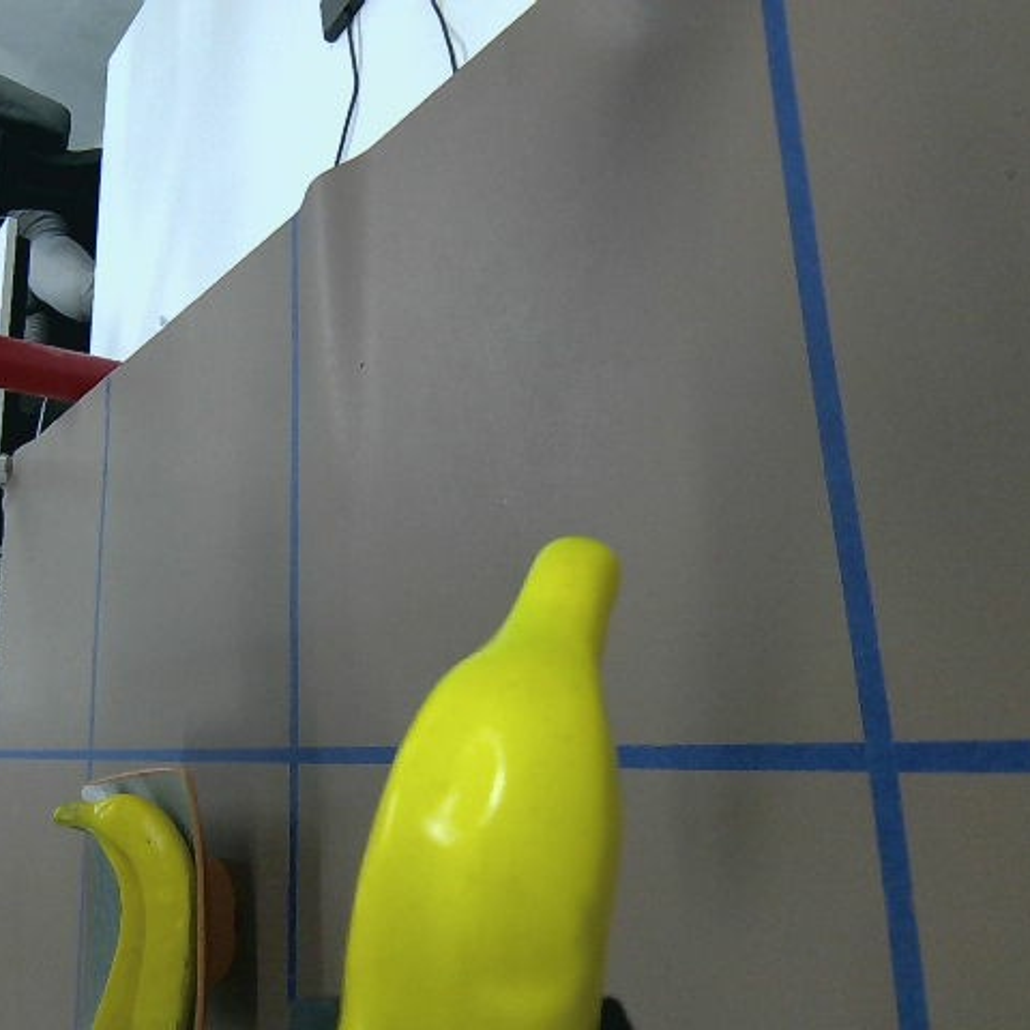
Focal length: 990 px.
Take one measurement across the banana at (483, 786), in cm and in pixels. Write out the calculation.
True size ≈ 2.9 cm
Edges: (389, 775), (619, 802)
Apparent size = √((619 - 389)² + (802 - 775)²) = 232 px
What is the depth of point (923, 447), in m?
0.358
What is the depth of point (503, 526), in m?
0.548
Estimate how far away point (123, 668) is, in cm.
94.1
